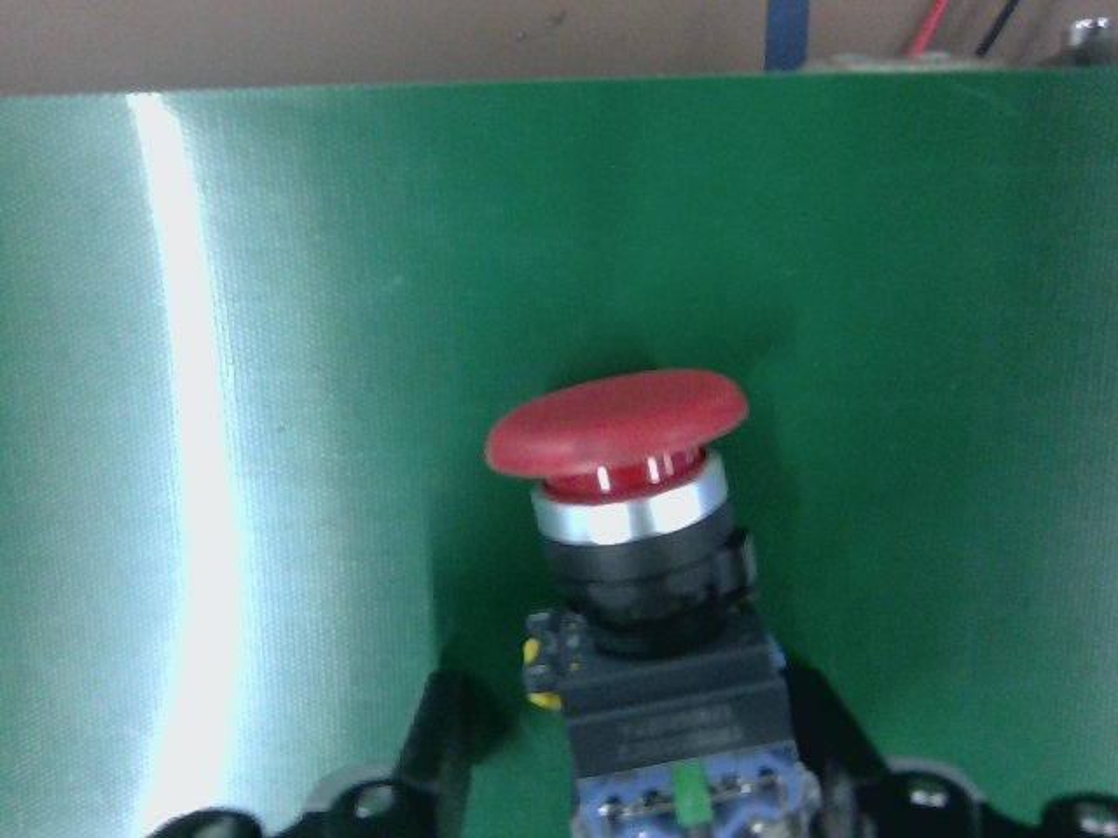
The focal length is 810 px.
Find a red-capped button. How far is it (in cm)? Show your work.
Location: (619, 437)
Edge pixels: (488, 460), (746, 415)
Span in the image = sqrt((746 - 488)**2 + (460 - 415)**2) = 262 px
Physical span ~ 4.0 cm
Depth = focal length * physical span / span in the image = 810 * 4.0 / 262 = 12.4 cm
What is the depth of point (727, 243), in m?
0.14
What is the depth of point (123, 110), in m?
0.13
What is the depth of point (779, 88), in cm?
12.9
